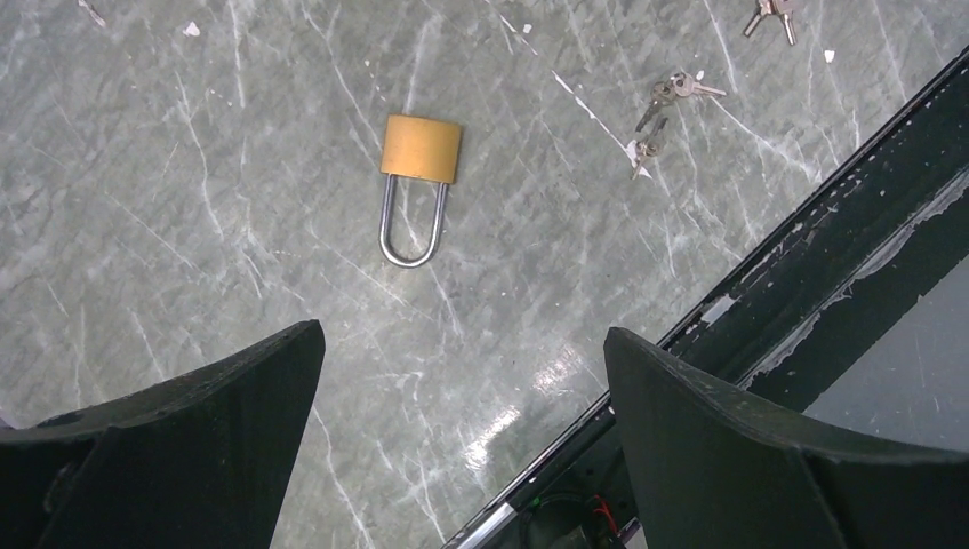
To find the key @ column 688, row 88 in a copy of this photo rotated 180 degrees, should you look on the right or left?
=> left
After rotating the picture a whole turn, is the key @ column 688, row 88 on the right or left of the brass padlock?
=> right
